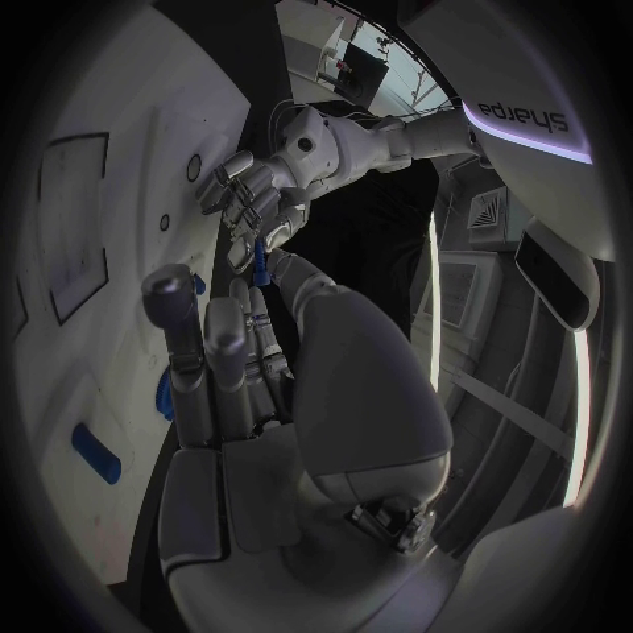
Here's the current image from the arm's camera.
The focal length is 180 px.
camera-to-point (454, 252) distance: 2.09 metres.
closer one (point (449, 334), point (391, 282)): Point (391, 282).
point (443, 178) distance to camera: 2.18 metres.
